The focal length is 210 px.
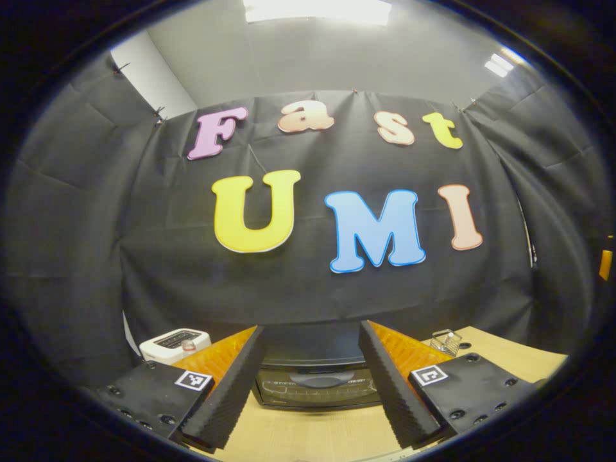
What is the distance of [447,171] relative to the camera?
763mm

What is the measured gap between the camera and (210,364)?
79 mm

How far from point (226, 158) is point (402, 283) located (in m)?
0.921

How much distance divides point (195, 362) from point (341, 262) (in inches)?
24.17

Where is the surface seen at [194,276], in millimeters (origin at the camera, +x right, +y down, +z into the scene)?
(-426, 193, 667)

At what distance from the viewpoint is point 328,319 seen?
62.2 centimetres

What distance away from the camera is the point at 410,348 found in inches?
3.64

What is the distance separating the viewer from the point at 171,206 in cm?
73.8

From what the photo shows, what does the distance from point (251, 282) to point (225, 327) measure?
0.756ft

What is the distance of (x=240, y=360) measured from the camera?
0.295 ft

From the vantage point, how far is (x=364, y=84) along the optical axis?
73.31 inches

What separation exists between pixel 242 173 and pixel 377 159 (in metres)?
0.569

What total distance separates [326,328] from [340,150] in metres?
0.777

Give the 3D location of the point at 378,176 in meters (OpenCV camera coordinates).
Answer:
(0.282, -0.248, 0.757)

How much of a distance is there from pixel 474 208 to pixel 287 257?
0.853 m

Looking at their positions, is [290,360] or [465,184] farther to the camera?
[465,184]

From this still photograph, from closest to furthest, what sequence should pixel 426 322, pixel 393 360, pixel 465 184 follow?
pixel 393 360 < pixel 426 322 < pixel 465 184

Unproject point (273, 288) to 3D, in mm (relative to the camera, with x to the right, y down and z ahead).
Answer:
(-115, 219, 659)

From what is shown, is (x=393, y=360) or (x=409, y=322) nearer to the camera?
(x=393, y=360)

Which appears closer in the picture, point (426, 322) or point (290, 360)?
point (290, 360)

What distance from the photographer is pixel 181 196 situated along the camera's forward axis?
0.758m

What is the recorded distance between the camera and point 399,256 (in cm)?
65.7

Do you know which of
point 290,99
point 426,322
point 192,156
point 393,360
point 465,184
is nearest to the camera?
point 393,360
